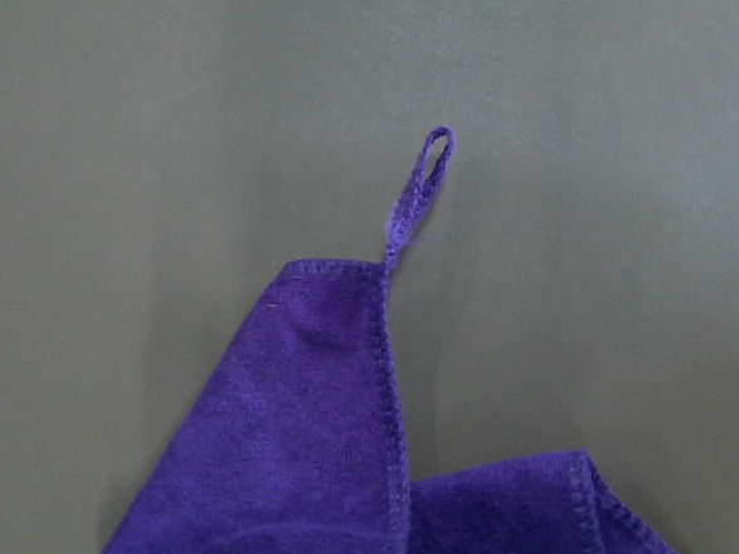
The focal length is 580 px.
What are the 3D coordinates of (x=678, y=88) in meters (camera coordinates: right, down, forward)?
(0.101, -0.062, 0.191)

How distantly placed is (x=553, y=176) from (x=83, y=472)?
0.186 metres

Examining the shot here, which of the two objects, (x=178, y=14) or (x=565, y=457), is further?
(x=178, y=14)

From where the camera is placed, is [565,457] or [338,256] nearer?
[565,457]

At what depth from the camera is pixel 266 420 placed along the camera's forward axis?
0.182 metres

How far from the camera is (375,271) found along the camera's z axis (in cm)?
18.0

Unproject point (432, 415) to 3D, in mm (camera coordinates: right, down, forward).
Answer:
(21, 46, 190)

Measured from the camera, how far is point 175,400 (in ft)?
0.634

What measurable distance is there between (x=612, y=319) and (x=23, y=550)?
0.695ft

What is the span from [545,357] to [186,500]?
0.403ft

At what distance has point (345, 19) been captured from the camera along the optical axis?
0.638ft

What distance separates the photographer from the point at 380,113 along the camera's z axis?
7.61 inches

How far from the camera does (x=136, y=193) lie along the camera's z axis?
195 mm

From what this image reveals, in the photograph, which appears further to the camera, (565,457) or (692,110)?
(692,110)

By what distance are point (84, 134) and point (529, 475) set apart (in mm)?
181

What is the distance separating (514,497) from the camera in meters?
0.169

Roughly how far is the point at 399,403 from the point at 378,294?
3.5cm

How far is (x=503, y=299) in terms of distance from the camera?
7.51 inches

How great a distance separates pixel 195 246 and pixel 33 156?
6.5cm

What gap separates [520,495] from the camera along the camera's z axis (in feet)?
0.554

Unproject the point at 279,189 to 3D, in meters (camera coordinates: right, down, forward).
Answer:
(-0.030, -0.029, 0.194)
